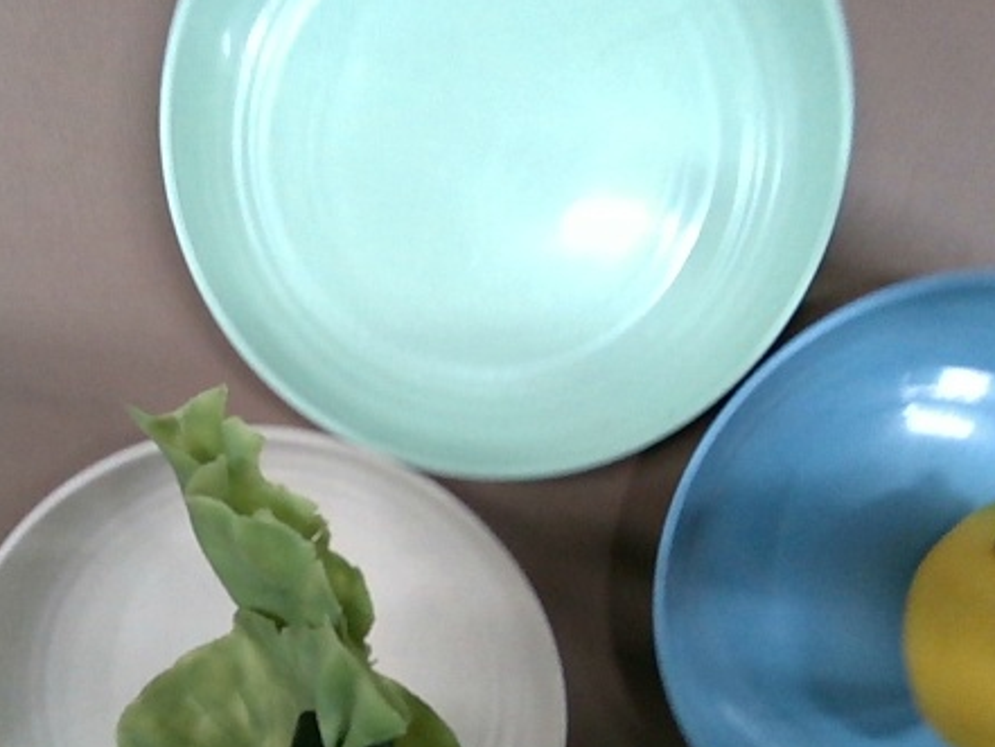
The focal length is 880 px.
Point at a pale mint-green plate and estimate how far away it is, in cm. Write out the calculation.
Pixel: (506, 168)
Opposite edges: (170, 194), (840, 194)
Size in the image = 840 - 170 = 670 px
Physical size ≈ 19.3 cm
Distance = focal length × physical size / size in the image = 880 × 19.3 / 670 = 25.3 cm
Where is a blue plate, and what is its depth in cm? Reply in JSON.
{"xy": [957, 384], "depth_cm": 28.0}
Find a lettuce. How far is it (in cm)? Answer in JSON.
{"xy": [204, 739], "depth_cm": 14.7}
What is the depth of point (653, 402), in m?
0.267
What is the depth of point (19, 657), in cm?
28.8
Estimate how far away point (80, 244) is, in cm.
27.7
